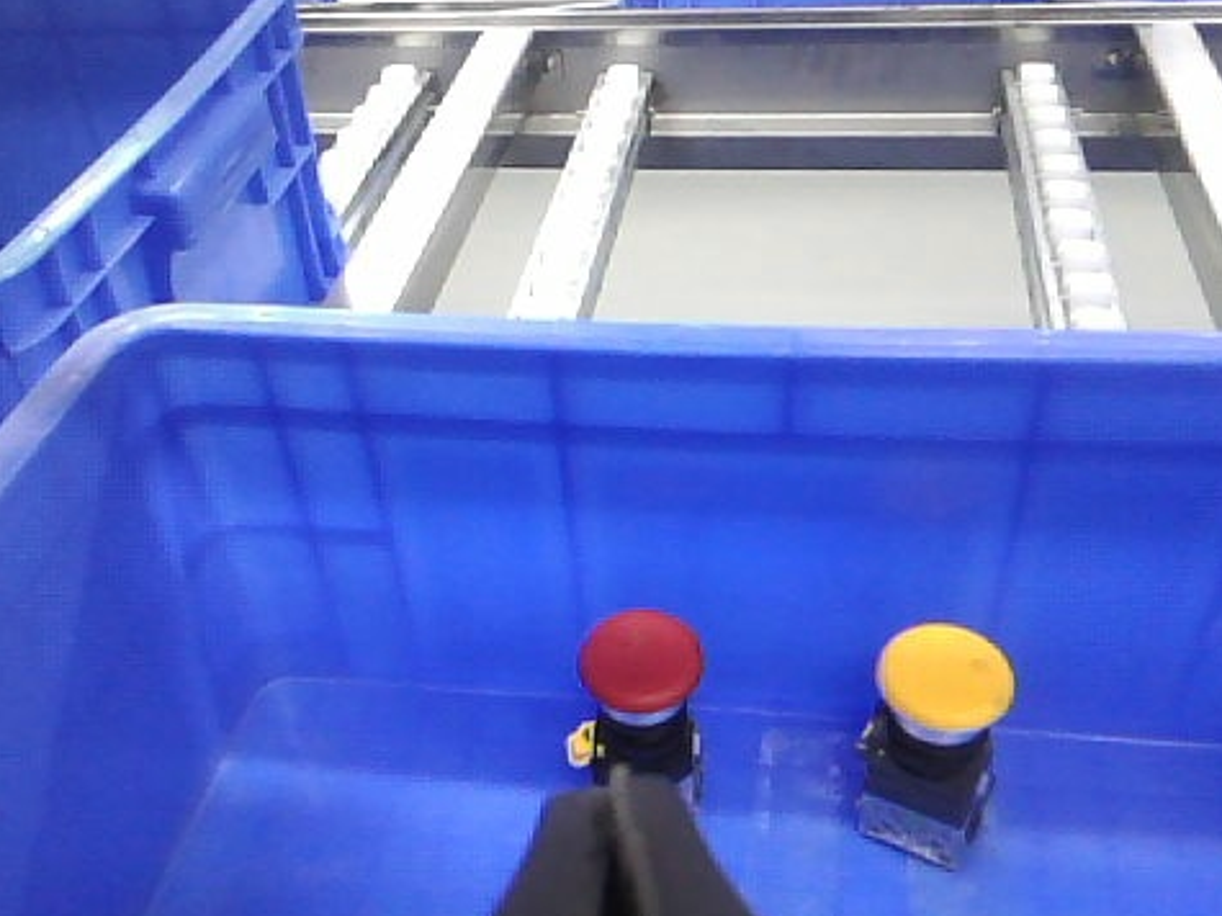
For the yellow button located at 942,677, the width is 1.4 in.
For the red button located at 639,659, the width is 1.4 in.
The red button located at 639,659 is at a depth of 14.6 in.
The depth of the yellow button located at 942,677 is 14.1 in.
